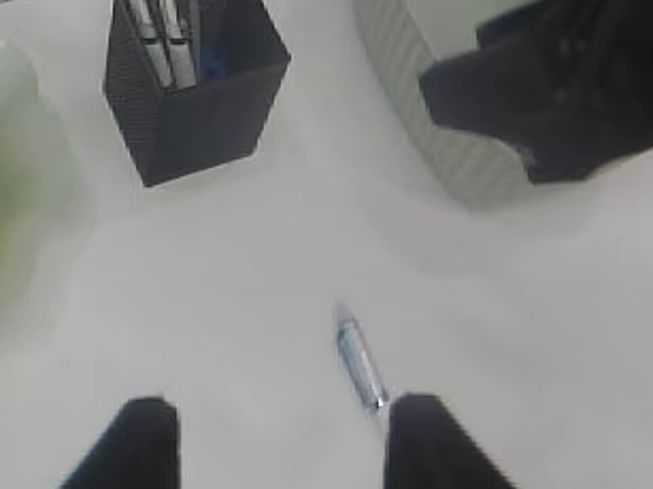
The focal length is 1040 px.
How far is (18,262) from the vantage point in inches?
21.04

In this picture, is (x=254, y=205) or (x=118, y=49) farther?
(x=254, y=205)

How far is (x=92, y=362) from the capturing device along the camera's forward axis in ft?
1.864

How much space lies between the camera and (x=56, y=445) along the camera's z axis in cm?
54.6

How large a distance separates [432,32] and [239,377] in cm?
28.3

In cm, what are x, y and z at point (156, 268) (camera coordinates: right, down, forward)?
(-9.8, 1.4, 59.9)

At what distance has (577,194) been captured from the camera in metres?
0.692

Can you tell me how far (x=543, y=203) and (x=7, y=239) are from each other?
0.338m

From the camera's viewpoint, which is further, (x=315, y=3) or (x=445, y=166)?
(x=315, y=3)

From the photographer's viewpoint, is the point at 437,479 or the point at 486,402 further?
the point at 486,402

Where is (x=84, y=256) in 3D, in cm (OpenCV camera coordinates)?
(-13.9, 0.7, 59.2)

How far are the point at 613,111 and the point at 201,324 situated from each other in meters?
0.299

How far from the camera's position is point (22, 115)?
1.867 ft

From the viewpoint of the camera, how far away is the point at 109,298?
1.921 feet

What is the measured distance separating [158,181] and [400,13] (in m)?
0.174

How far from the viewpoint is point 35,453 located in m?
0.542

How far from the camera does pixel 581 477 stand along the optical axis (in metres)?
0.614
